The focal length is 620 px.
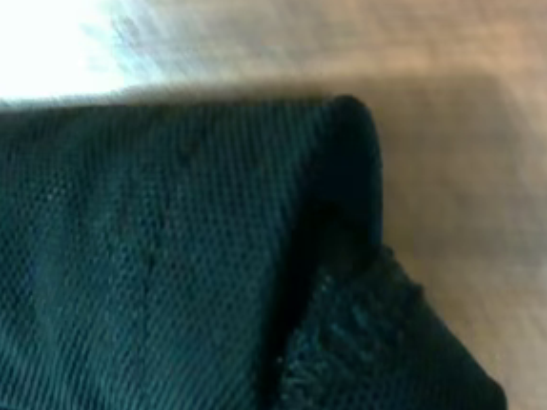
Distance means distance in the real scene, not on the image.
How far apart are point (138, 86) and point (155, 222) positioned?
0.96 inches

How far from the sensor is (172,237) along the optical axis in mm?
75

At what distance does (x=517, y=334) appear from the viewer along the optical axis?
85mm

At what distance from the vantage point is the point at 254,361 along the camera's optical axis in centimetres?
7.1

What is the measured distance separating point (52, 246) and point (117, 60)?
2.9cm

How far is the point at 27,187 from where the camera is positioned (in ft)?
0.277

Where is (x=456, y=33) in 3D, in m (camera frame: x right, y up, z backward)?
(0.022, 0.021, -0.077)

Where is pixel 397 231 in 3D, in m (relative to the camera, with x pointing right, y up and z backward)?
(0.017, -0.004, -0.085)

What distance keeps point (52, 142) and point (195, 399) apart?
0.041m

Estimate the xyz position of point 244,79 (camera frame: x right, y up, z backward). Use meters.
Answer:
(-0.004, 0.017, -0.085)

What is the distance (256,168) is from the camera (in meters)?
0.074

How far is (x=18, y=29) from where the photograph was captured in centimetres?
9.2

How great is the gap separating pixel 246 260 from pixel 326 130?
0.71 inches

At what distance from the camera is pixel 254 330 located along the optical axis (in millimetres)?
71

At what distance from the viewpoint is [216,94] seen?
8.7 centimetres

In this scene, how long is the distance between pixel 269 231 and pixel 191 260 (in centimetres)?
1.0

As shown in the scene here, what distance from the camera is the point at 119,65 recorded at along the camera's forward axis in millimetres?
89
